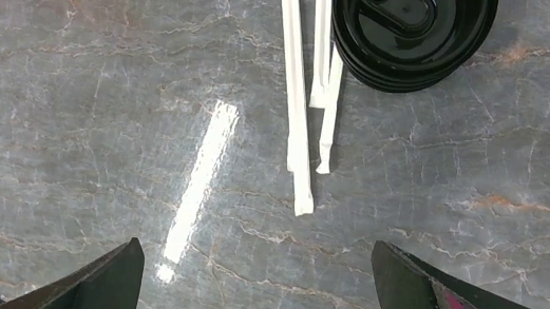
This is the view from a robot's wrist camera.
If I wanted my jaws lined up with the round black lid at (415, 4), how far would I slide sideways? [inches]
3.8 in right

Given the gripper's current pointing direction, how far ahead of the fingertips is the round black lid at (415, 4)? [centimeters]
17.0 cm

